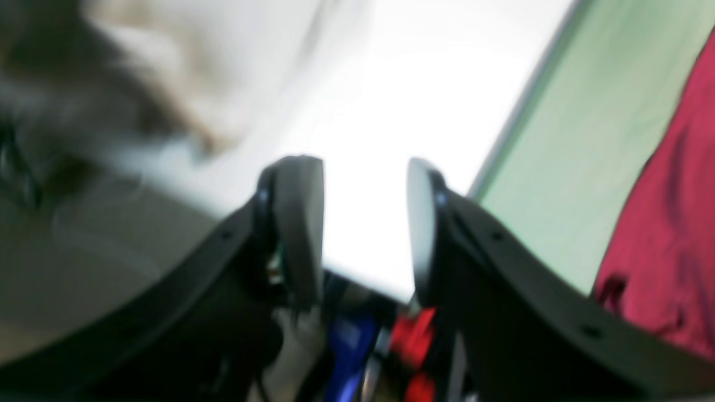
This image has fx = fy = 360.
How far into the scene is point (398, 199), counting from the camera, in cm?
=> The camera sees point (398, 199) at a depth of 22.2 cm.
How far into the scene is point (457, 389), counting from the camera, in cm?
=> The camera sees point (457, 389) at a depth of 21.4 cm.
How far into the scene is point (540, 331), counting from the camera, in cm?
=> The camera sees point (540, 331) at a depth of 5.9 cm.
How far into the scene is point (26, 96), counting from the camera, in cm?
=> The camera sees point (26, 96) at a depth of 13.3 cm.
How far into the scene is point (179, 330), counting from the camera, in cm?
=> The camera sees point (179, 330) at a depth of 6.0 cm.
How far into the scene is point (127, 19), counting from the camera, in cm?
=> The camera sees point (127, 19) at a depth of 14.1 cm.
